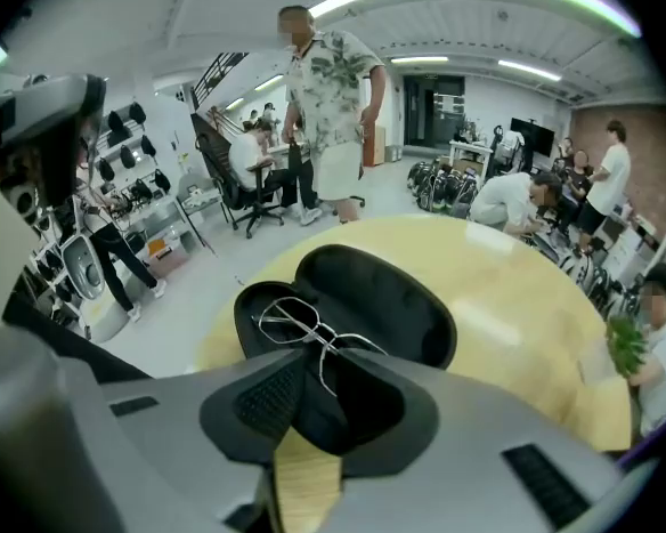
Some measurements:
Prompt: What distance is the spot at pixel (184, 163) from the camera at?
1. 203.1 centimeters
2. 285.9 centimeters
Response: 2

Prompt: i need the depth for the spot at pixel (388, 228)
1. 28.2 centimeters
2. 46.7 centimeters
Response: 1

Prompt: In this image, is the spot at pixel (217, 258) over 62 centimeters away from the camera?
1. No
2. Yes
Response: 2

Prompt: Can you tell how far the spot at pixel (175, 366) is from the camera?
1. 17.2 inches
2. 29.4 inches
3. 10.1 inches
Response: 2

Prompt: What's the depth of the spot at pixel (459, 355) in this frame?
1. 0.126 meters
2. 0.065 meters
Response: 1

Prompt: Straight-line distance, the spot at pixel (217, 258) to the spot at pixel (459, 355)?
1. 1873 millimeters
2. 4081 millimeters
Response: 1

